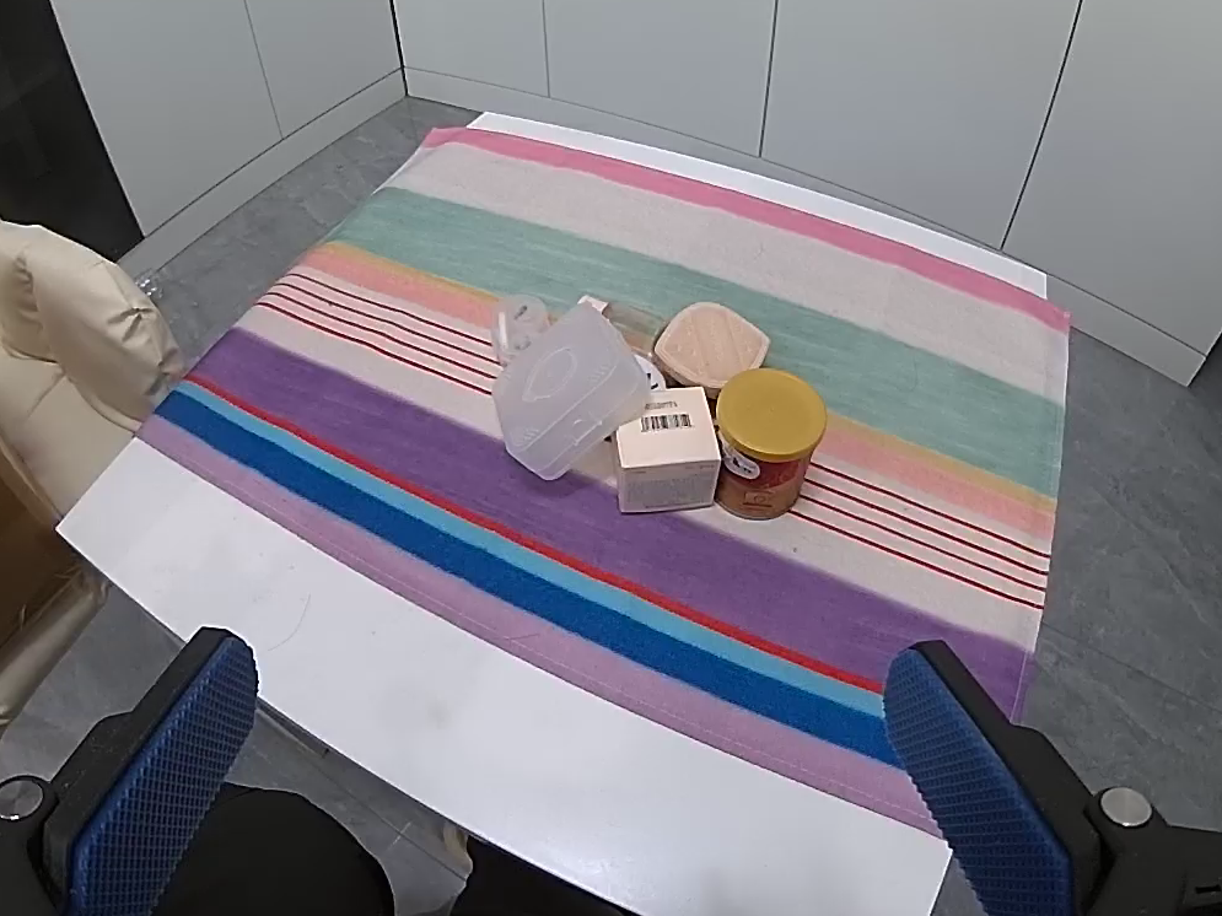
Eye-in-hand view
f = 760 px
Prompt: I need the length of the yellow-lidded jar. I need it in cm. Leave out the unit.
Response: 7.9

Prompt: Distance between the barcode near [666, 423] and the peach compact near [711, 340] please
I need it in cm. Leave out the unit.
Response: 8.2

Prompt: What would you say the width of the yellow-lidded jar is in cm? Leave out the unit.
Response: 4.9

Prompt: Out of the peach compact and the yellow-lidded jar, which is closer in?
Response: yellow-lidded jar

